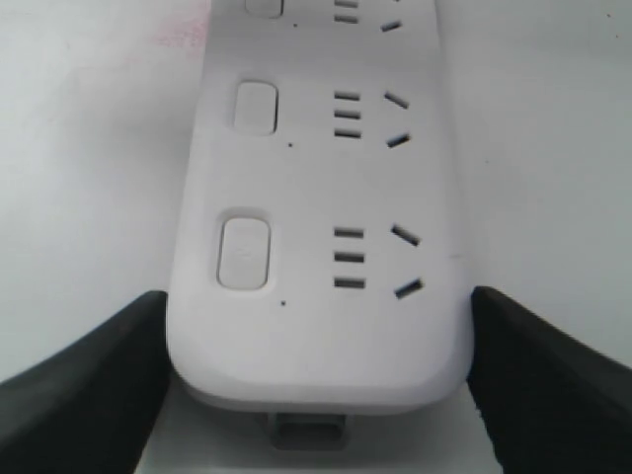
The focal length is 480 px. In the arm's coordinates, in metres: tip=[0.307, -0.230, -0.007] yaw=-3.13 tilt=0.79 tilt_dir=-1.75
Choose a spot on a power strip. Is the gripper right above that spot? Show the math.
Power strip: at (321, 286)
Going straight down, the gripper lands at: (321, 344)
Offset right in the picture ≈ -0.004 m
Offset up in the picture ≈ 0.008 m
Picture right, in the arm's axes = (cos(yaw), sin(yaw)) = (cos(-3.13), sin(-3.13)) = (-1.000, -0.012)
Picture up, in the arm's axes = (-sin(yaw), cos(yaw)) = (0.012, -1.000)
Move = offset right * picture right + offset up * picture up = -0.004 * (-1.000, -0.012) + 0.008 * (0.012, -1.000) = (0.004, -0.008) m
Goal = tip + move = (0.307, -0.230) + (0.004, -0.008) = (0.311, -0.238) m
Length of the move = sqrt(0.004^2 + (-0.008)^2) = 0.009 m
Lined up (within 0.02 m)? 0.009 < 0.02, so yes
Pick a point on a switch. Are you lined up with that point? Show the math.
Switch: at (244, 256)
Going straight down, the gripper lands at: (321, 344)
Offset right in the picture ≈ -0.021 m
Offset up in the picture ≈ 0.014 m
Picture right, in the arm's axes = (cos(yaw), sin(yaw)) = (cos(-3.13), sin(-3.13)) = (-1.000, -0.012)
Picture up, in the arm's axes = (-sin(yaw), cos(yaw)) = (0.012, -1.000)
Move = offset right * picture right + offset up * picture up = -0.021 * (-1.000, -0.012) + 0.014 * (0.012, -1.000) = (0.021, -0.014) m
Goal = tip + move = (0.307, -0.230) + (0.021, -0.014) = (0.328, -0.244) m
Length of the move = sqrt(0.021^2 + (-0.014)^2) = 0.025 m
Lined up (within 0.02 m)? 0.025 >= 0.02, so no
